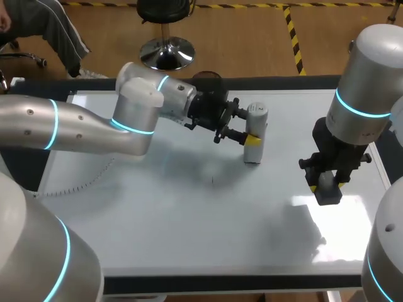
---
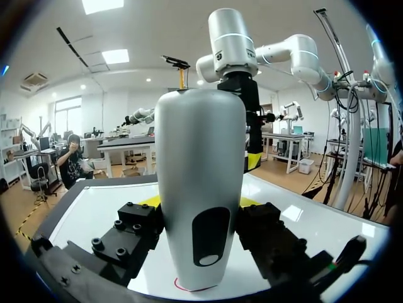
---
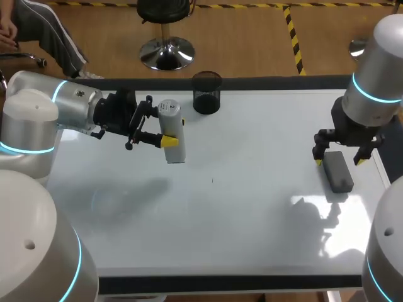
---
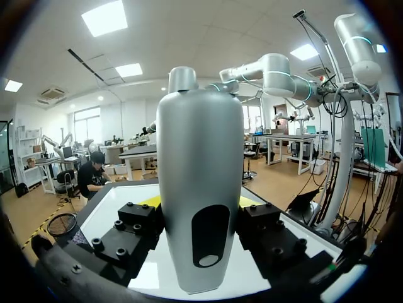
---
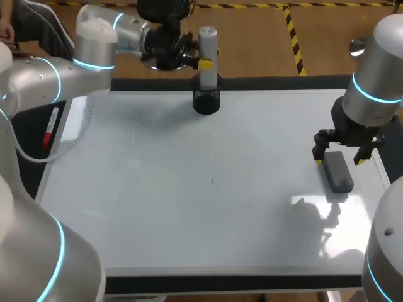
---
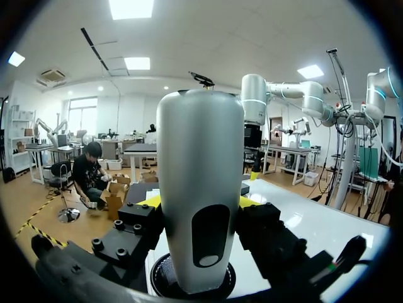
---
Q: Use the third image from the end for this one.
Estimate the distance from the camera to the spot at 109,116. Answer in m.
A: 4.44 meters
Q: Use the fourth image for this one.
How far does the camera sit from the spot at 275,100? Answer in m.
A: 5.28 meters
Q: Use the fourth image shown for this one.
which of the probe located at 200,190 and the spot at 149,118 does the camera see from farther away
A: the spot at 149,118
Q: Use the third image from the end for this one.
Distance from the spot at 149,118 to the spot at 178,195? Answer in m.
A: 5.30 meters
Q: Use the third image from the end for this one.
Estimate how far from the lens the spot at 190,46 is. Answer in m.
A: 2.07 meters
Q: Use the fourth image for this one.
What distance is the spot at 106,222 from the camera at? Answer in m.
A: 0.28 meters
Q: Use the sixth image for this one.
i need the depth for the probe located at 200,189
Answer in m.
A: 0.07 meters
